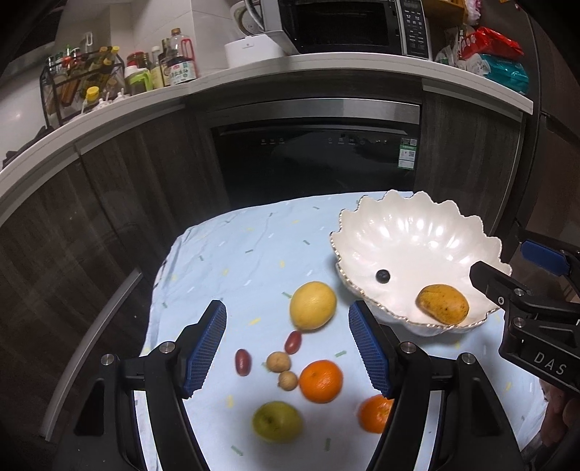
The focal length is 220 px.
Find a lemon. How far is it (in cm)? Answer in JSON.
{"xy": [313, 306], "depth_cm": 24.3}
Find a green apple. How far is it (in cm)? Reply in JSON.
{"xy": [277, 422], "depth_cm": 15.1}
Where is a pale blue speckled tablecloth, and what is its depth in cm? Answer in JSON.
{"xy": [236, 254], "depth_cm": 38.8}
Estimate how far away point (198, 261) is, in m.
0.379
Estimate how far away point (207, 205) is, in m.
0.722
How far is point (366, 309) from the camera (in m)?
0.103
